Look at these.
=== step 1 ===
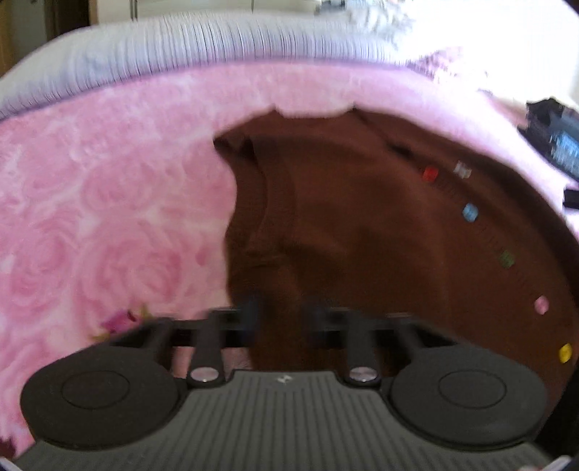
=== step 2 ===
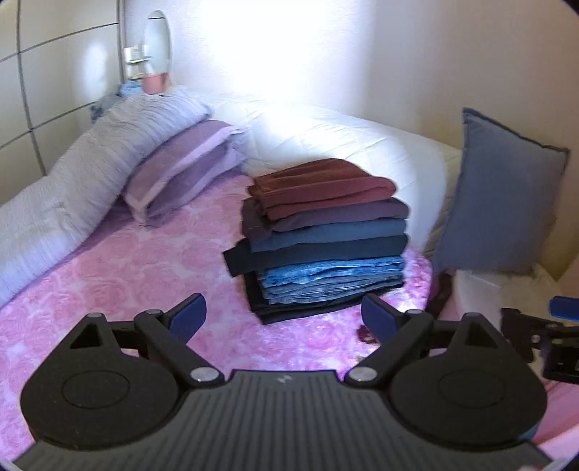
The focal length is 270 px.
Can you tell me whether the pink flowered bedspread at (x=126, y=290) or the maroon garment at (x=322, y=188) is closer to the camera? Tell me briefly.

Looks like the maroon garment.

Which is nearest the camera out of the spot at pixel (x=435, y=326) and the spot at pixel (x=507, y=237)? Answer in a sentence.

The spot at pixel (x=435, y=326) is the nearer one.

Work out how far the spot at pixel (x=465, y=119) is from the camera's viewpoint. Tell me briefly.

Maybe 0.489m.

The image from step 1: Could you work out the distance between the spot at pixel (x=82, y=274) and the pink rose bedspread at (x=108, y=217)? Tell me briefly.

Straight line: 0.061m.

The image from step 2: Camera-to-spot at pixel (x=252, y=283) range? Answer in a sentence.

The camera is 0.550m from the spot at pixel (x=252, y=283).

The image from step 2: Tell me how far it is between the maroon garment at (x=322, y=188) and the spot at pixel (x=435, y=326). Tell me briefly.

roughly 0.423m

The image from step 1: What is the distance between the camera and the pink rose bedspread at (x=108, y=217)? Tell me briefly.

About 0.198m from the camera.

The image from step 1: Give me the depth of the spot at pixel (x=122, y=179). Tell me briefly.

Depth: 0.236m.

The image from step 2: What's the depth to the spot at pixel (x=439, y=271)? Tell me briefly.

0.645m from the camera.

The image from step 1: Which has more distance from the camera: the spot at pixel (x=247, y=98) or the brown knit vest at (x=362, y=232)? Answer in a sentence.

The spot at pixel (x=247, y=98), it's more distant.

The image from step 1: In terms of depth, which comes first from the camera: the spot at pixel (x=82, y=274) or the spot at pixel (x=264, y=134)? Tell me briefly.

the spot at pixel (x=82, y=274)

